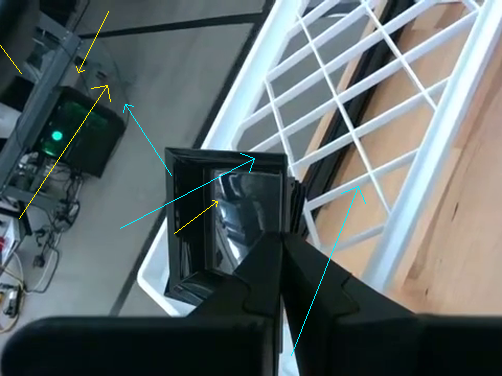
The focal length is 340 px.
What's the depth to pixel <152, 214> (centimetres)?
~208.7 cm
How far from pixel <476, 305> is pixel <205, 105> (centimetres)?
~201.2 cm
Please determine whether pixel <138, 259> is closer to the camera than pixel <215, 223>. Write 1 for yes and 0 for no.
0
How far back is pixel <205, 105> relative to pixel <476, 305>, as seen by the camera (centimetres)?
~187.6 cm
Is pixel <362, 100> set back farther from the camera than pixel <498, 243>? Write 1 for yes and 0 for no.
1
